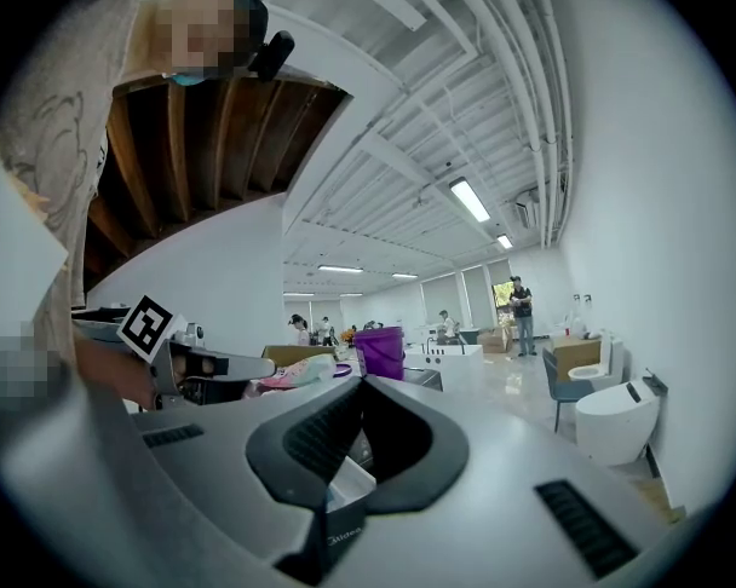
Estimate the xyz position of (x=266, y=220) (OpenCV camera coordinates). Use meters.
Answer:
(-1.045, -0.759, 1.677)

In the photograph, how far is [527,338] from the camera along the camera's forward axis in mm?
3079

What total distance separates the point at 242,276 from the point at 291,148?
1223 mm

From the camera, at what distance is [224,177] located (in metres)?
1.06

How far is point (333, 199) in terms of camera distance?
84.84 inches

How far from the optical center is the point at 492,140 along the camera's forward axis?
1323mm

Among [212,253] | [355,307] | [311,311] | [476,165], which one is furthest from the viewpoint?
[355,307]

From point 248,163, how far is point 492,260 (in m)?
4.97

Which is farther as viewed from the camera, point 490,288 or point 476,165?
point 490,288

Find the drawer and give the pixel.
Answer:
[341,495]

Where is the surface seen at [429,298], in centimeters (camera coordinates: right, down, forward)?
(163.2, 11.5, 475.6)

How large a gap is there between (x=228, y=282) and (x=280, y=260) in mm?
554

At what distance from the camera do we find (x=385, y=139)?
1.39 meters

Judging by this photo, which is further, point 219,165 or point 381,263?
point 381,263

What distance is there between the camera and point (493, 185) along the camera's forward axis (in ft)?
6.67

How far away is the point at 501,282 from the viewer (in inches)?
154.41

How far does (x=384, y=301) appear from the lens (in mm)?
5332

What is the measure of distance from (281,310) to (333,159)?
1.46 m
